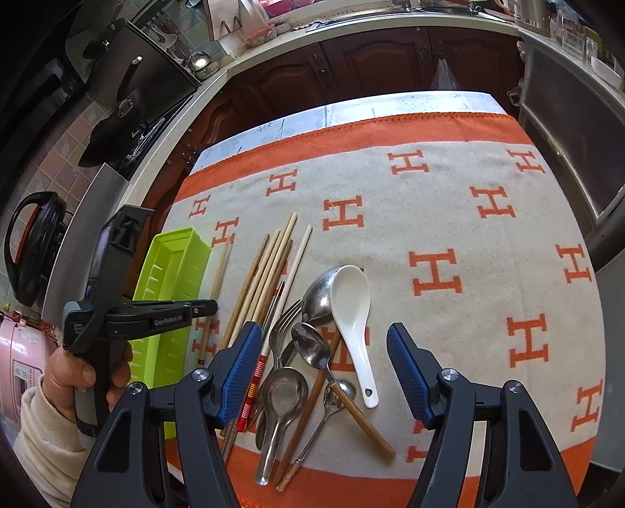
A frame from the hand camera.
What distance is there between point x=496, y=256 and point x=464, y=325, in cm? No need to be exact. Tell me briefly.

Going straight from point x=496, y=256 to point x=464, y=325 covers 8 centimetres.

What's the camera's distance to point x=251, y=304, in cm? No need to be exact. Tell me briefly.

Measured from the camera, point x=251, y=304 is 26 centimetres away.

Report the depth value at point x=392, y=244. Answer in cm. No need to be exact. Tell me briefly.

Point x=392, y=244 is at a depth of 23 centimetres.

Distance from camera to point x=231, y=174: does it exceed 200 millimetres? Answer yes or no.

Yes.

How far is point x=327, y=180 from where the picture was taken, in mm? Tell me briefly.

From the lens, point x=327, y=180 is about 294 millimetres away.

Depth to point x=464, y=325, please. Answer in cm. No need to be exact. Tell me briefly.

Point x=464, y=325 has a depth from the camera of 18 centimetres.

